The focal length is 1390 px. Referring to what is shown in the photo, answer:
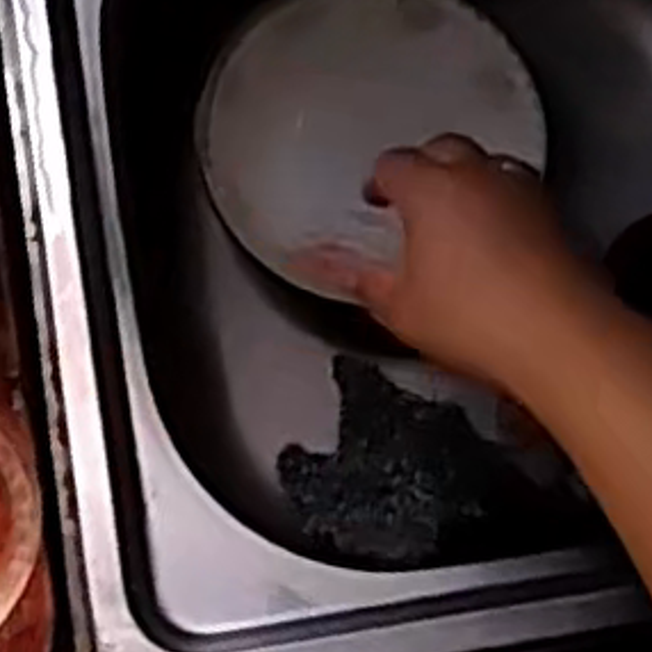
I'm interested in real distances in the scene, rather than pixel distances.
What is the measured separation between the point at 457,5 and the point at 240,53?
0.11 meters

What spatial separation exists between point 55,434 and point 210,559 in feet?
0.25

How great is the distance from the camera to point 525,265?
46.3 centimetres

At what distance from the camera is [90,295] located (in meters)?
0.53

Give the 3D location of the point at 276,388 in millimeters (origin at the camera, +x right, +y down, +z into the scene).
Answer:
(-24, 30, 684)

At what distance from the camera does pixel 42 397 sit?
1.676 feet

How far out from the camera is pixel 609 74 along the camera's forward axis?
730 millimetres

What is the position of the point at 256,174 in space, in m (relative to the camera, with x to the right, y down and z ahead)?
(-0.035, -0.075, 0.686)

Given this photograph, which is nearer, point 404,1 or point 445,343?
point 445,343

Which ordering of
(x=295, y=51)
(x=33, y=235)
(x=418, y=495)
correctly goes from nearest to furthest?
1. (x=33, y=235)
2. (x=418, y=495)
3. (x=295, y=51)

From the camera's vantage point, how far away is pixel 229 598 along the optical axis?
1.720ft

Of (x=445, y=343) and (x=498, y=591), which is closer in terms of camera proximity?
(x=445, y=343)

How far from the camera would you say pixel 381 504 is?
621 millimetres

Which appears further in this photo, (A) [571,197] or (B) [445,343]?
(A) [571,197]

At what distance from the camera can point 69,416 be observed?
20.15 inches

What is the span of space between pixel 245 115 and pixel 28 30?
0.541ft

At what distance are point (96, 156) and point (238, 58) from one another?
14.7cm

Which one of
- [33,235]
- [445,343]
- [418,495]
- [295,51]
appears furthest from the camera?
[295,51]

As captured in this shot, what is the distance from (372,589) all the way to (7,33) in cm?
25.8

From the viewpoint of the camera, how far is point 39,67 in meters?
0.53

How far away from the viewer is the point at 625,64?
2.386 ft

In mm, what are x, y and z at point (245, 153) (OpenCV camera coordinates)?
(-40, -85, 684)

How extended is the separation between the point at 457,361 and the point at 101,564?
0.15m
